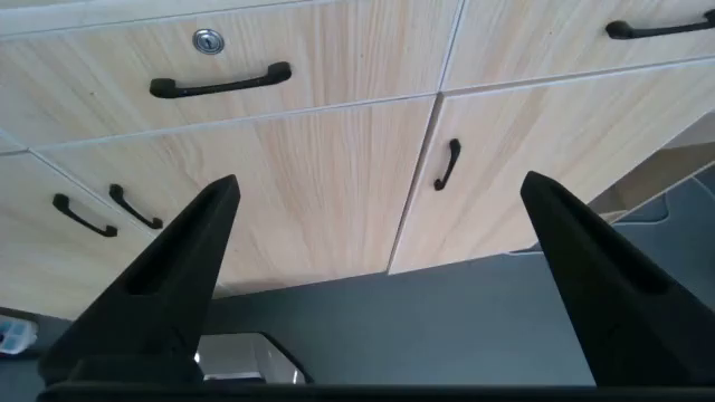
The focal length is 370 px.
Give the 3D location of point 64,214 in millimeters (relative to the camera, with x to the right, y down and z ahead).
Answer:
(-428, 19, 529)

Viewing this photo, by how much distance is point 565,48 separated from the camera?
414 millimetres

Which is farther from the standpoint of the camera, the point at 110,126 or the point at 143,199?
the point at 143,199

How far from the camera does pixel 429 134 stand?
520mm

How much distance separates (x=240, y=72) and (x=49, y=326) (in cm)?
114.4

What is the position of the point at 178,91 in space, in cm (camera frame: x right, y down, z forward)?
(-16.6, -10.2, 33.7)

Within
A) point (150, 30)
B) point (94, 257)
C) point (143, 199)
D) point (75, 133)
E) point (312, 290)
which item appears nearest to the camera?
point (150, 30)

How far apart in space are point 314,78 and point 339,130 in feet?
0.333

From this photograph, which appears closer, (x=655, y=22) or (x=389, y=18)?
(x=389, y=18)

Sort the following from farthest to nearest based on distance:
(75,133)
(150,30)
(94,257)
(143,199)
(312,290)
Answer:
(312,290) → (94,257) → (143,199) → (75,133) → (150,30)

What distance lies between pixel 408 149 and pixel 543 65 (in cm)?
20.2

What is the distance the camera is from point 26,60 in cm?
29.0

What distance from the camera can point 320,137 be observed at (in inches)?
18.63

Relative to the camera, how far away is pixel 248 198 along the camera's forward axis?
0.582 meters

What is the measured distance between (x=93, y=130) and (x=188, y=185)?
0.499 feet

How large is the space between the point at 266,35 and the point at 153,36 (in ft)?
0.290

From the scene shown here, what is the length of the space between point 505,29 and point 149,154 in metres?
0.420

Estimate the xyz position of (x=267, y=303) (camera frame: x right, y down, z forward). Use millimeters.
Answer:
(-279, 315, 1132)

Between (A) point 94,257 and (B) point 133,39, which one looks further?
(A) point 94,257

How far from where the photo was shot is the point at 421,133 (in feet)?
1.683

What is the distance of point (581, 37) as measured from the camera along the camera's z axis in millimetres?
404

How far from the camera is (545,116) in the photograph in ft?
1.794

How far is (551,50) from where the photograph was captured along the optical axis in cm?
41.3
